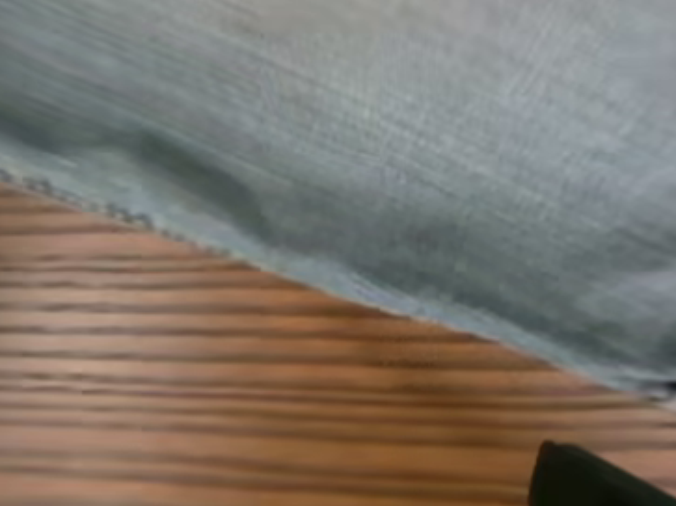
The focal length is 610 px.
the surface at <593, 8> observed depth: 14 centimeters
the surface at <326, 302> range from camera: 17 centimeters
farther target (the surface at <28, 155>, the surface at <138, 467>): the surface at <138, 467>
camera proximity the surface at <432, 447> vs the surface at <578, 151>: the surface at <578, 151>
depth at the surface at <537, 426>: 19 centimeters
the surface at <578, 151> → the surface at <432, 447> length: 10 centimeters
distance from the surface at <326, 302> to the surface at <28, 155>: 9 centimeters
